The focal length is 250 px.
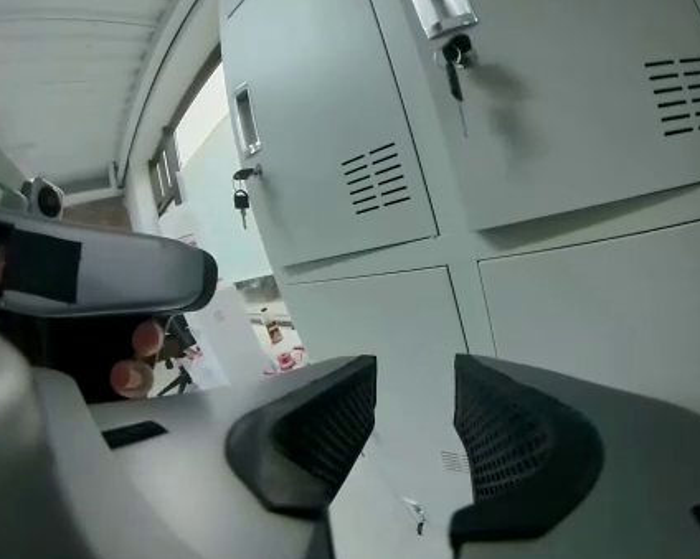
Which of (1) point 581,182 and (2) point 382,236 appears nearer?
(1) point 581,182

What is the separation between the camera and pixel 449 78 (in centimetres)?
12.1

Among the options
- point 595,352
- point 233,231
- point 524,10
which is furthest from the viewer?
point 233,231

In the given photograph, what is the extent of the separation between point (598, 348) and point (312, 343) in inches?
15.47

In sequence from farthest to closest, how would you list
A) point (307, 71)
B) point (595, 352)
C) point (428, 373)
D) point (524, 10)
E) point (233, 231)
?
point (233, 231)
point (428, 373)
point (307, 71)
point (595, 352)
point (524, 10)

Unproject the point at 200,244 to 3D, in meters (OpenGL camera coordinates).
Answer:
(-0.852, 0.167, -1.376)

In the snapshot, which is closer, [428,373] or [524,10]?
[524,10]

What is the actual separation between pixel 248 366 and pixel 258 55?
155.2 centimetres

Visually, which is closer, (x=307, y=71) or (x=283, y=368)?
(x=307, y=71)

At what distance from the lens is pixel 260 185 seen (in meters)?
0.340

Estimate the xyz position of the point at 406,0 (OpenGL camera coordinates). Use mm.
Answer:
(33, 237, -131)

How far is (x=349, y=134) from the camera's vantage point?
235 millimetres

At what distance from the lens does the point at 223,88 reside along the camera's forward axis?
1553 millimetres

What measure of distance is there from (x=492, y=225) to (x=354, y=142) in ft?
0.533

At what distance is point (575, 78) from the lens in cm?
9.2

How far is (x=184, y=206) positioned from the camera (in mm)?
1337

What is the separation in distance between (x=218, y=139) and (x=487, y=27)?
7.190 feet

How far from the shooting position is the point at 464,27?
4.61 inches

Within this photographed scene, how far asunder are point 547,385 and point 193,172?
2832 millimetres

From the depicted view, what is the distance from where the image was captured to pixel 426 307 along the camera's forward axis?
26.3cm

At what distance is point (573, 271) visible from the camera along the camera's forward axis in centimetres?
15.7

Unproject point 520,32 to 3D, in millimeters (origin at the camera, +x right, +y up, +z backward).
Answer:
(115, 179, -97)
